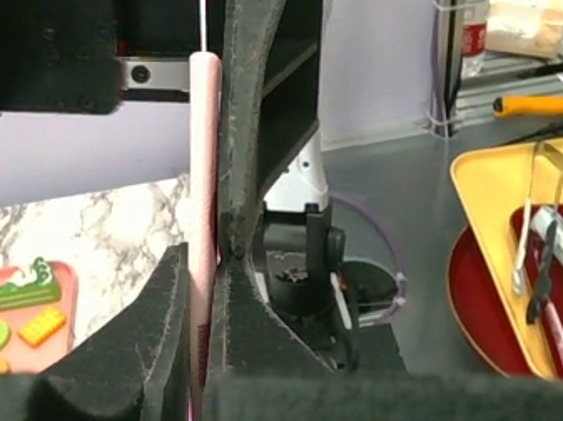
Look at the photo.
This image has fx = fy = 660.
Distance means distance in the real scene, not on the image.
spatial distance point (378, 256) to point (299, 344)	67 cm.
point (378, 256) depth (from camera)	76 cm.
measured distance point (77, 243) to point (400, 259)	39 cm.
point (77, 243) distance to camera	81 cm.
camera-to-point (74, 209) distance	86 cm.
